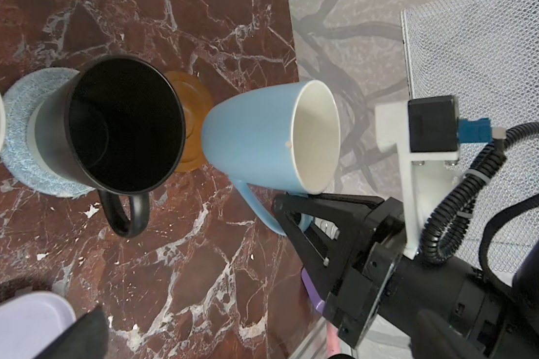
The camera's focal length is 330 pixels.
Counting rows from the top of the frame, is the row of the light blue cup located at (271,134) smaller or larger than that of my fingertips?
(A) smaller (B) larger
A
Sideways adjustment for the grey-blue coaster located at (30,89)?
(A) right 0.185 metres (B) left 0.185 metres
B
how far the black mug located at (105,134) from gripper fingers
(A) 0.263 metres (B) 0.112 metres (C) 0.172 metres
A
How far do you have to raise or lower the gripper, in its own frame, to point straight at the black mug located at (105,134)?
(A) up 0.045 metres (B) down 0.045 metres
B
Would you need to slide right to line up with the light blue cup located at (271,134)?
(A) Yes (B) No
A
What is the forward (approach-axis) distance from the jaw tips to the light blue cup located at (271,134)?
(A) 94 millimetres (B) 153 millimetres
B
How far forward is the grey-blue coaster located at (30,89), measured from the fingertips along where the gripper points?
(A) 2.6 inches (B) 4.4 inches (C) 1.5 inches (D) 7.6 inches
D
